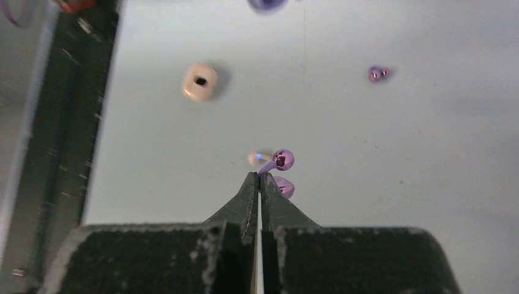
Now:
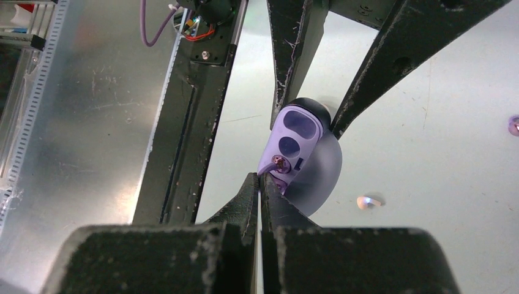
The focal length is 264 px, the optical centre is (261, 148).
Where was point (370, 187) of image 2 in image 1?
[260, 143]
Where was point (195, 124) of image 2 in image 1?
[79, 101]
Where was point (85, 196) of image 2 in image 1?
out of view
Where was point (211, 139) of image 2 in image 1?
[98, 116]
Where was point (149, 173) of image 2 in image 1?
[29, 162]
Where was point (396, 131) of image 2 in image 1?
[279, 87]
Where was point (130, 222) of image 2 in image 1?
[6, 221]
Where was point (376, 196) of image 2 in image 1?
[266, 151]
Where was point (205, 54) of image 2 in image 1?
[84, 25]
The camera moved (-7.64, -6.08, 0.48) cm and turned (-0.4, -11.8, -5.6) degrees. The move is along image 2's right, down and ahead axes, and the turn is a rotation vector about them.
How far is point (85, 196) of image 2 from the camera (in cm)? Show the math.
Same point in image 1: out of view, so can't triangulate
Estimated depth ≈ 52.6 cm
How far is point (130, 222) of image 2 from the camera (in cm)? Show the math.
Same point in image 1: (6, 221)
Lens distortion: small
Without the rotation = (6, 221) rotated by (0.4, 11.8, 5.6) degrees = (90, 189)
Shift in x = 90 - 130 = -40 px
Pixels from centre = 90 - 261 = -171 px
Depth = (focal length · move right - pixels from centre · move ahead) / shift = (264 · (-7.64) - (-171) · 0.48) / (-40) = (-2016.96 - (-82.08)) / (-40) = -1934.88 / (-40) = 48.4 cm
